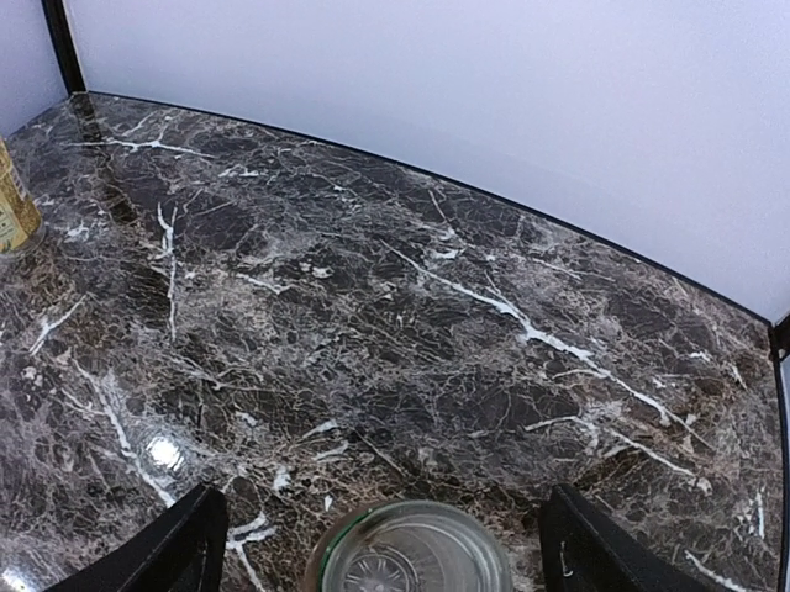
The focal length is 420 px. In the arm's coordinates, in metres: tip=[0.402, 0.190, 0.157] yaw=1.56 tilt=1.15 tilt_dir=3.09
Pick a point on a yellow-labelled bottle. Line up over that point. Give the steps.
Yellow-labelled bottle: pixel (20, 216)
Spot straight below the gripper: (364, 558)
Error right in the image ≈ -0.342 m
Error up in the image ≈ 0.230 m
Image right, in the arm's axes = (cos(yaw), sin(yaw)) = (cos(1.56), sin(1.56)) = (0.011, 1.000)
Image up, in the arm's axes = (-sin(yaw), cos(yaw)) = (-1.000, 0.011)
Move = error right × image right + error up × image up = -0.342 × (0.011, 1.000) + 0.230 × (-1.000, 0.011) = (-0.234, -0.339) m
New position = tip + move = (0.402, 0.190) + (-0.234, -0.339) = (0.168, -0.149) m
Length of the move = √((-0.234)² + (-0.339)²) = 0.412 m
Already lined up (within 0.02 m)? 0.412 ≥ 0.02, so no
